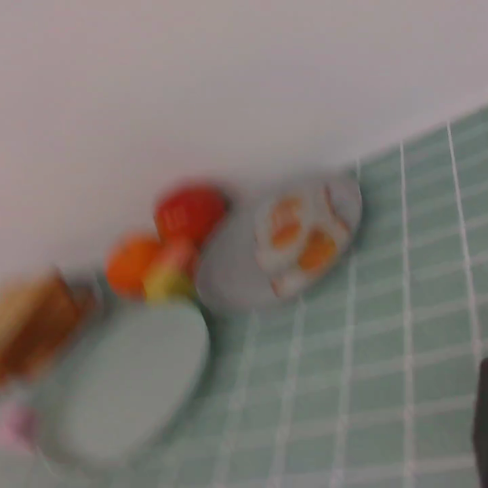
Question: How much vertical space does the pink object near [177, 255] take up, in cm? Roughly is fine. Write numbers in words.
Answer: Four centimetres.

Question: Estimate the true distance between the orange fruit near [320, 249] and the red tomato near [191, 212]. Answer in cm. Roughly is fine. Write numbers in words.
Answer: Seventeen centimetres.

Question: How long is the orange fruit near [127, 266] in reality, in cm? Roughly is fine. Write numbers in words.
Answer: Seven centimetres.

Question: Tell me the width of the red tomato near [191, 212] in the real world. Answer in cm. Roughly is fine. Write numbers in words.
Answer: Seven centimetres.

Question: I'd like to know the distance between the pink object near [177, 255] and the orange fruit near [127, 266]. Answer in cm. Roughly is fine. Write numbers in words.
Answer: Six centimetres.

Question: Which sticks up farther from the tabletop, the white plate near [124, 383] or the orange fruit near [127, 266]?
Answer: The orange fruit.

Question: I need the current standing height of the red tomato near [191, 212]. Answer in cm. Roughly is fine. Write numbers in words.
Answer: Six centimetres.

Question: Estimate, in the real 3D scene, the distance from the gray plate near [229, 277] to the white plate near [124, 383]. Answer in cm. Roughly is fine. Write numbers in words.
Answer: Fourteen centimetres.

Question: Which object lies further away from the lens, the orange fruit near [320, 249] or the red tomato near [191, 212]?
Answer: The red tomato.

